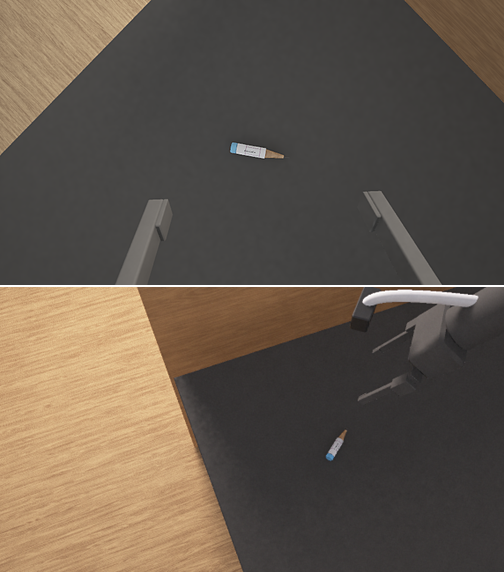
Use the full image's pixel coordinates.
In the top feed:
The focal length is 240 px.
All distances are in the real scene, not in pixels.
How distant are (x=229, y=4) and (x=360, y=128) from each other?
0.27 meters

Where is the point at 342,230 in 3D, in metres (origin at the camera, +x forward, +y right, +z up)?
(0.369, 0.139, -0.134)

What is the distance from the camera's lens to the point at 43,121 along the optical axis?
37.9 centimetres

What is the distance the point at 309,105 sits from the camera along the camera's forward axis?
36.5 centimetres

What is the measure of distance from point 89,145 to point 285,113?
0.31 metres

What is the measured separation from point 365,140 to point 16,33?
1599 millimetres

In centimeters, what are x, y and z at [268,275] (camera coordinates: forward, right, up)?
(37.5, 2.4, -20.6)

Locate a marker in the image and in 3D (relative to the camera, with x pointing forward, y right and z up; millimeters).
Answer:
[254,151], at (354, 4, -14)

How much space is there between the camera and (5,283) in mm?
389

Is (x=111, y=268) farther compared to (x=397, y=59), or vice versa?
(x=111, y=268)

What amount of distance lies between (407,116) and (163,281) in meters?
0.45

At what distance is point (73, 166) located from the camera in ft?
1.25

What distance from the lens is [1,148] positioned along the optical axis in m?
1.17

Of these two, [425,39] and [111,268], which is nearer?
[425,39]

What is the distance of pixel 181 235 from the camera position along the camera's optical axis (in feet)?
1.24

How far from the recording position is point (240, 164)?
1.218ft

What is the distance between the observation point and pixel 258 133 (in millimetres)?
369
